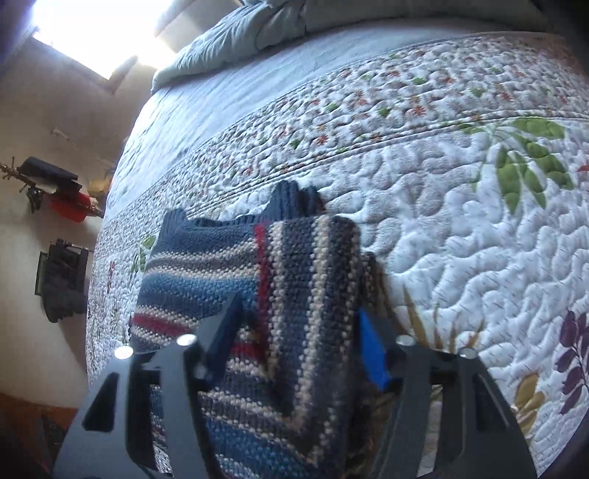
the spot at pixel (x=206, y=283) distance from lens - 0.15 m.
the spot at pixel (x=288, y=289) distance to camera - 0.12 m.
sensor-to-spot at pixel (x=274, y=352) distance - 0.11 m.
